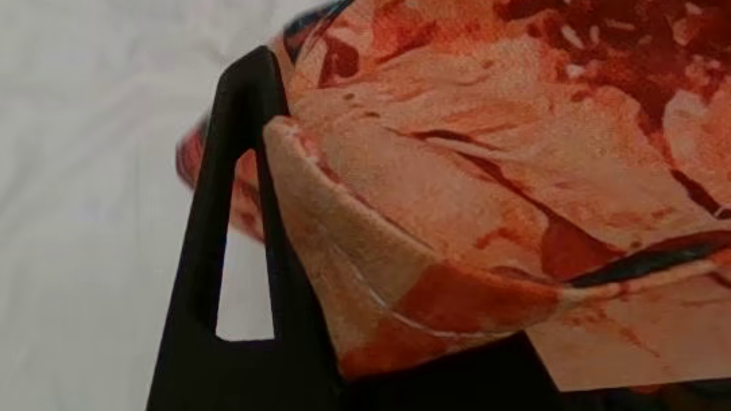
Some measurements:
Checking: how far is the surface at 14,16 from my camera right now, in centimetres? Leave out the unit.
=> 51.6
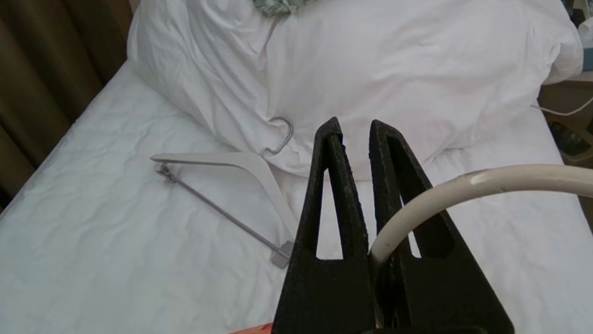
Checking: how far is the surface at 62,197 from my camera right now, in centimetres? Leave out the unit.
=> 89.4
